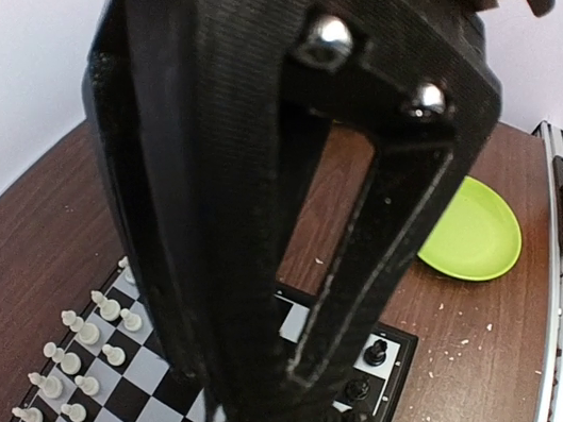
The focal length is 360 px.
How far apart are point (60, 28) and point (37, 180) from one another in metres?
0.242

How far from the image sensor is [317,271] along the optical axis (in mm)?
336

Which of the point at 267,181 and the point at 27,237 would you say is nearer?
the point at 267,181

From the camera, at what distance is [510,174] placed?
427mm

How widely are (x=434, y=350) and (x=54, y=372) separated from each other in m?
0.338

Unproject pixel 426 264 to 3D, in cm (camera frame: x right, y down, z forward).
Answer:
(14.5, 5.3, 33.7)

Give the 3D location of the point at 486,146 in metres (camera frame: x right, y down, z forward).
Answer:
(0.304, -0.101, 0.469)

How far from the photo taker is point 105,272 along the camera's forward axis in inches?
13.34

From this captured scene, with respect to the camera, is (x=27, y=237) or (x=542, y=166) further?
(x=542, y=166)

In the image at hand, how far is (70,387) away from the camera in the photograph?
0.244m

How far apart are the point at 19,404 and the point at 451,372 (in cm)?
39.9

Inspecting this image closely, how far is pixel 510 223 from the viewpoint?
0.351 meters

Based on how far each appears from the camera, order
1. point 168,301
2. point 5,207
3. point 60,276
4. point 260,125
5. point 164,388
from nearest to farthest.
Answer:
point 260,125, point 168,301, point 164,388, point 60,276, point 5,207

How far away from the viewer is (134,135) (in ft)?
0.221

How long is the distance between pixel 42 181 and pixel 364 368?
47.8 cm

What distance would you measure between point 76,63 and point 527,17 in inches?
28.92

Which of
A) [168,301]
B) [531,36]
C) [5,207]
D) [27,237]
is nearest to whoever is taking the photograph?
[168,301]

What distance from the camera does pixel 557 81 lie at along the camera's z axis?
0.463 m

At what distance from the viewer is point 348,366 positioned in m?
0.058

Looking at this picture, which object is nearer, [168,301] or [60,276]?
[168,301]

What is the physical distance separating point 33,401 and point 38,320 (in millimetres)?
92

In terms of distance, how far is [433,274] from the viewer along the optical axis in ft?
1.080

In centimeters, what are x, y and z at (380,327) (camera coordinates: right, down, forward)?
(8.2, 9.8, 28.0)
